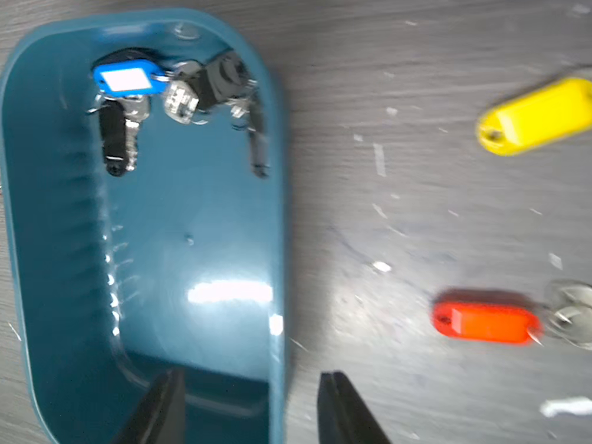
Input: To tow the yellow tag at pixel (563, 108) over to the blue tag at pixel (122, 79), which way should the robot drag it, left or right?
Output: left
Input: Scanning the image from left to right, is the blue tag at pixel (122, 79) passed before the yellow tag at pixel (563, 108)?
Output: yes
